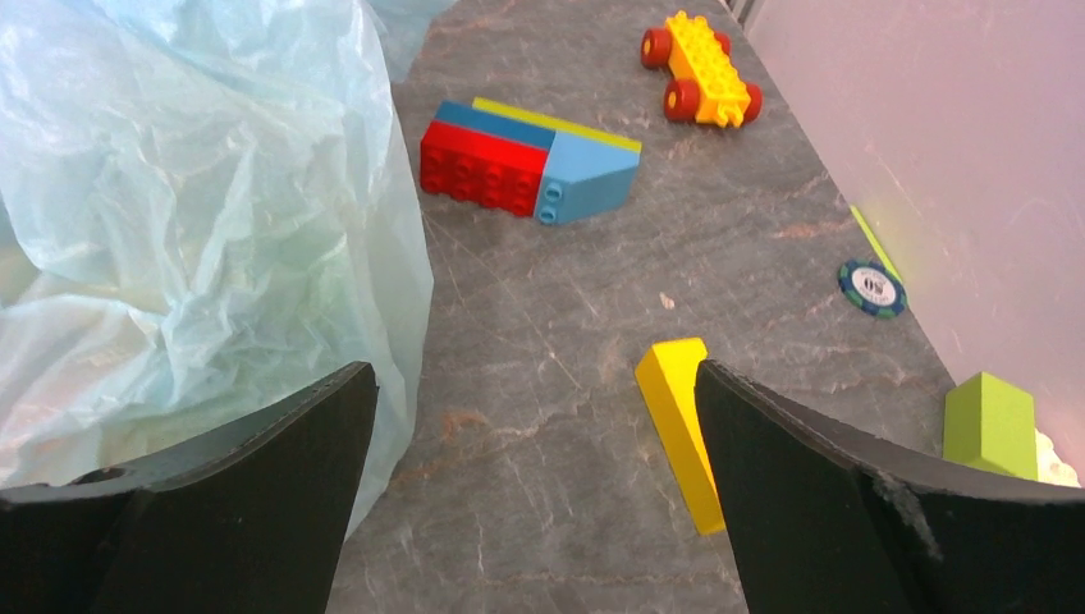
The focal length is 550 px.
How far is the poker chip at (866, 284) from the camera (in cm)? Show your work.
True span ~ 3.9 cm
Edges: (846, 263), (897, 315)
Span in pixels = sqrt((897 - 846)**2 + (315 - 263)**2) = 73 px
Distance = focal length * true span / span in pixels = 550 * 3.9 / 73 = 29.4 cm
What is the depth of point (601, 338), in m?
0.26
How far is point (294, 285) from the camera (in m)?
0.14
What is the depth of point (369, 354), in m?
0.15
